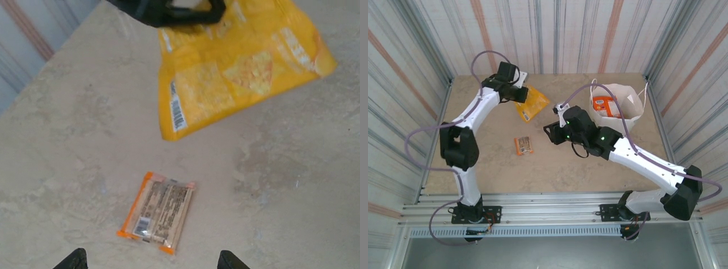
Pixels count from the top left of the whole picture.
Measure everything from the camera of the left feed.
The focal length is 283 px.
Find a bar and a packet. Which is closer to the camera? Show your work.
Bar: at (158, 213), depth ≈ 36.1 cm
Packet: at (238, 71), depth ≈ 24.5 cm
Comparison: 24.5 < 36.1
Closer to the camera: packet
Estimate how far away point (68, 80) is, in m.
0.574
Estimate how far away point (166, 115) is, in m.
0.272
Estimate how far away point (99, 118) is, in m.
0.495
